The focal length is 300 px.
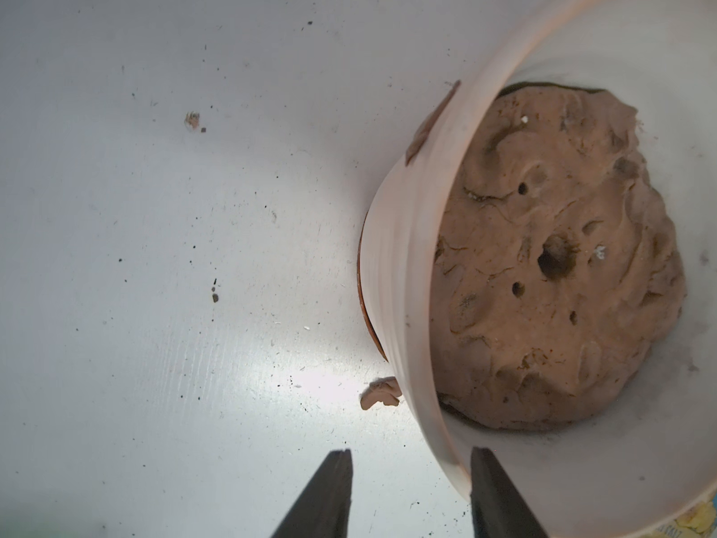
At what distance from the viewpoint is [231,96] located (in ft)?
0.76

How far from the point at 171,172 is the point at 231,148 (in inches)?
1.78

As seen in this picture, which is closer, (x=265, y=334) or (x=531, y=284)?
(x=531, y=284)

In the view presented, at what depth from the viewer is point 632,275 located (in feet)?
0.50

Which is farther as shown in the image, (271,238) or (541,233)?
(271,238)

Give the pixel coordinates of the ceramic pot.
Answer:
(404,261)

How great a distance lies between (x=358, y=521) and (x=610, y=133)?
13.96 inches

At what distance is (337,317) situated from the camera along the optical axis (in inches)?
10.32

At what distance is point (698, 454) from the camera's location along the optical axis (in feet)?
0.44

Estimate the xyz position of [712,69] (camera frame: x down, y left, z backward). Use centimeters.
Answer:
(-7.2, -13.5, -10.7)

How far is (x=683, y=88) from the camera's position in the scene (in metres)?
0.12

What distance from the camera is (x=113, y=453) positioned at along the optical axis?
0.25m

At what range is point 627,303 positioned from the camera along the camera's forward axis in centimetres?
15.4

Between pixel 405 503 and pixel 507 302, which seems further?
pixel 405 503

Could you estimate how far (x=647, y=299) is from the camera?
0.16 metres

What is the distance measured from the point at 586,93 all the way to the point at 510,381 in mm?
135

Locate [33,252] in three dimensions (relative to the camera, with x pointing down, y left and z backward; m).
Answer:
(-0.010, 0.219, -0.226)

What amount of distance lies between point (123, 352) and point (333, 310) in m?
0.16
